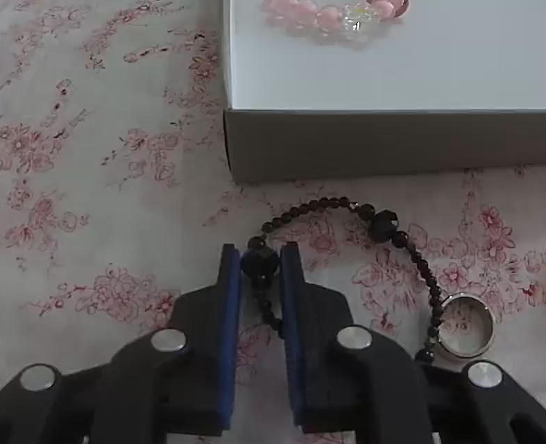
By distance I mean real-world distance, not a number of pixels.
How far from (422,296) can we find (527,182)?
0.070 meters

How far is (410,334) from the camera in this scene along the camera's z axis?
121mm

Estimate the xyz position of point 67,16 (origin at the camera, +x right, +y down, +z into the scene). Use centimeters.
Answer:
(-12.0, -11.6, 20.6)

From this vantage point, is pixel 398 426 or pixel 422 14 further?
pixel 422 14

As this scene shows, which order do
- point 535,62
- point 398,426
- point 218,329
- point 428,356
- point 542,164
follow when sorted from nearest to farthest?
point 398,426 → point 218,329 → point 428,356 → point 542,164 → point 535,62

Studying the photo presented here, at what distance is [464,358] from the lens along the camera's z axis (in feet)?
0.381

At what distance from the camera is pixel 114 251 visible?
134 mm

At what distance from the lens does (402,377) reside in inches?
2.68

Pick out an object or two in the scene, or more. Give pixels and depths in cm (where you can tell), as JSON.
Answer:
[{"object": "silver ring", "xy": [467, 324]}, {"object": "grey tray", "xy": [470, 137], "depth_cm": 13.1}, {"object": "black bead bracelet", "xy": [377, 227]}]

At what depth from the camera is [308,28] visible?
7.54 inches

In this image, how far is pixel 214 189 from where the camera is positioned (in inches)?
5.79

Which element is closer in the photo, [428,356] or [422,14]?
[428,356]

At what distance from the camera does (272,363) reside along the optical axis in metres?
0.117

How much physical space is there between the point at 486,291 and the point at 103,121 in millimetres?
159

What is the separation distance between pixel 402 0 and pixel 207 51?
10.6 centimetres

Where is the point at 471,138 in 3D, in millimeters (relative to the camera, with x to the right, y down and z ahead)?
(67, -26, 131)

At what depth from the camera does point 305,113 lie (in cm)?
11.7

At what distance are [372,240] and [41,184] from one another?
123 millimetres
